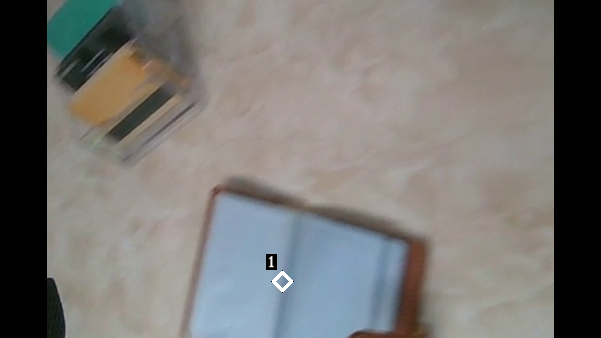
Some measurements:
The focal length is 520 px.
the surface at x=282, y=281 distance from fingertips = 22 centimeters.
